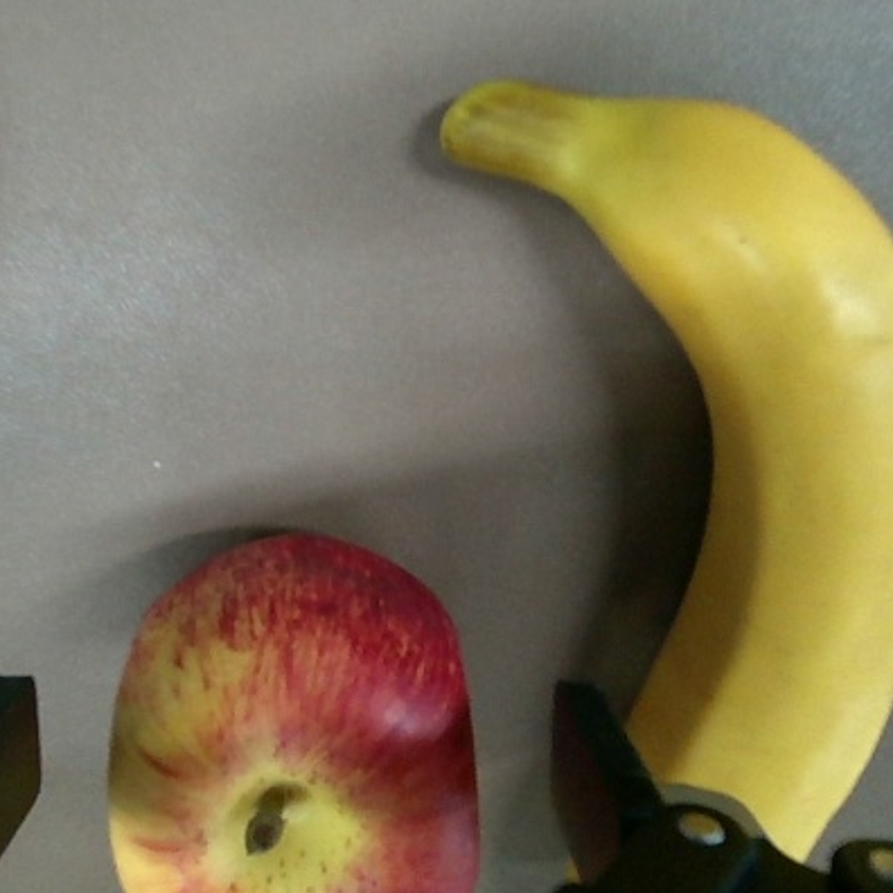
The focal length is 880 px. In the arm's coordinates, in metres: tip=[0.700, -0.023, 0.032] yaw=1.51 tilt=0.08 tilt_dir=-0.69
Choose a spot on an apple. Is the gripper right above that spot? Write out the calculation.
Apple: at (294, 776)
Where the gripper would land: (295, 728)
Gap right in the picture ~ 0.003 m
Gap up in the picture ~ 0.006 m (measured parallel to the ground, though from here the point appears below the landing spot)
Picture right, in the arm's axes = (cos(yaw), sin(yaw)) = (cos(1.51), sin(1.51)) = (0.061, 0.998)
Picture up, in the arm's axes = (-sin(yaw), cos(yaw)) = (-0.998, 0.061)
Move = gap right * picture right + gap up * picture up = 0.003 * (0.061, 0.998) + 0.006 * (-0.998, 0.061) = (-0.006, 0.003) m
Target = tip + move = (0.700, -0.023) + (-0.006, 0.003) = (0.694, -0.020) m
Length of the move = sqrt((-0.006)**2 + 0.003**2) = 0.007 m
Lined up (within 0.02 m)? 0.007 < 0.02, so yes
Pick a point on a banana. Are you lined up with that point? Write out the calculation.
Banana: at (785, 292)
Where the gripper would land: (295, 728)
Gap right in the picture ~ 0.085 m
Gap up in the picture ~ 0.080 m
Picture right, in the arm's axes = (cos(yaw), sin(yaw)) = (cos(1.51), sin(1.51)) = (0.061, 0.998)
Picture up, in the arm's axes = (-sin(yaw), cos(yaw)) = (-0.998, 0.061)
Move = gap right * picture right + gap up * picture up = 0.085 * (0.061, 0.998) + 0.080 * (-0.998, 0.061) = (-0.075, 0.090) m
Target = tip + move = (0.700, -0.023) + (-0.075, 0.090) = (0.625, 0.067) m
Length of the move = sqrt((-0.075)**2 + 0.090**2) = 0.117 m
Lined up (within 0.02 m)? 0.117 >= 0.02, so no
